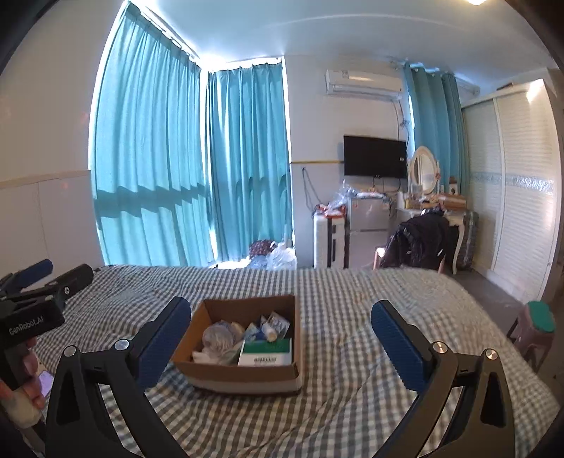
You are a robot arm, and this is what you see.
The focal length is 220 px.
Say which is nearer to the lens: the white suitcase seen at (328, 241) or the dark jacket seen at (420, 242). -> The dark jacket is in front.
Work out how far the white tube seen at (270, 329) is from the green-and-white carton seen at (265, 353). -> That's roughly 0.05 meters.
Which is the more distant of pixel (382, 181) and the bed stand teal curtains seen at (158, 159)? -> That would be pixel (382, 181).
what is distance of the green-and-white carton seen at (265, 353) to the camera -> That's 0.34 meters.
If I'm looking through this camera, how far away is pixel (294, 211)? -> Estimated at 2.33 meters.
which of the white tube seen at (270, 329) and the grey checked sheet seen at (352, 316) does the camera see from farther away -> The farther one is the grey checked sheet.
